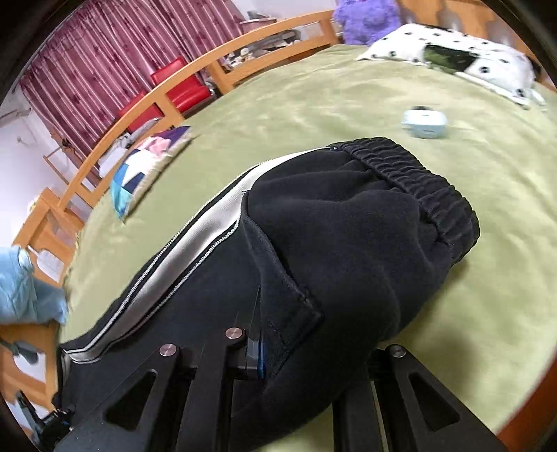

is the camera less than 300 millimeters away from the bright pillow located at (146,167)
no
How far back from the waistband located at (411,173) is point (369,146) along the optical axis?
approx. 30 millimeters
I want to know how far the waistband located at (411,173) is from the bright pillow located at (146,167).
approx. 657 millimeters
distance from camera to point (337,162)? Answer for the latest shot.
approx. 172 millimeters
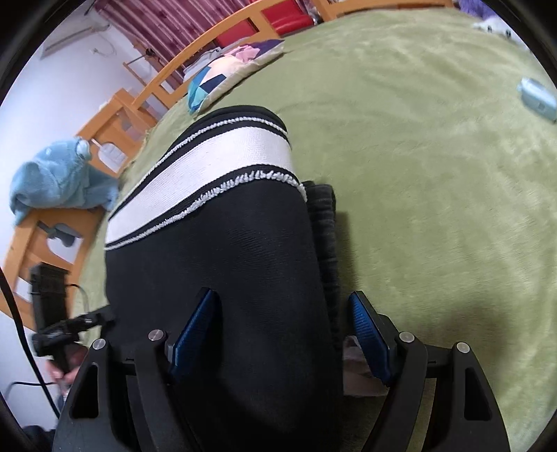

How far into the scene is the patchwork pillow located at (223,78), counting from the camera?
approx. 468 millimeters
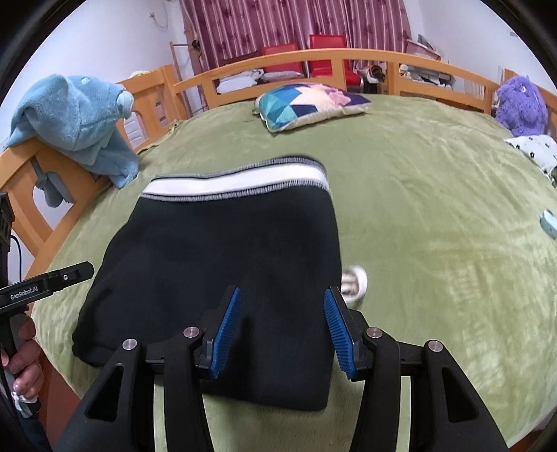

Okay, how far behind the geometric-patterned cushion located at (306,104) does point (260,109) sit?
approx. 90 millimeters
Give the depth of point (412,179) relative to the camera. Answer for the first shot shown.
approx. 127 millimeters
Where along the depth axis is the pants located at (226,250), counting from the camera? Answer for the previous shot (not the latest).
approx. 107 millimeters
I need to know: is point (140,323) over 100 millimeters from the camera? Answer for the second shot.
yes
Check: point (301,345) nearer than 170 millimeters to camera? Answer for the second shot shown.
yes
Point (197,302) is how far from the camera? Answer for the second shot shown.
approx. 92 millimeters
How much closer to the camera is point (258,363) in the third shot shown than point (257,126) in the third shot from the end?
332 millimeters
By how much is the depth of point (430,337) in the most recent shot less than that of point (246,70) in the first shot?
641 millimeters
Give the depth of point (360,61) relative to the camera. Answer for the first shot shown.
approx. 564 millimeters
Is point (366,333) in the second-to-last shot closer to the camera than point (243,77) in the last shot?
yes
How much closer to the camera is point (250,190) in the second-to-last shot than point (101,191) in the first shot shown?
719 millimeters
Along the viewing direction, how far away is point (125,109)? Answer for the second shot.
approx. 837 millimeters
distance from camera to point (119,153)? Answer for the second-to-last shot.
approx. 879 millimeters
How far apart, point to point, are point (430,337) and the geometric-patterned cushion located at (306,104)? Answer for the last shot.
approx. 615 millimeters
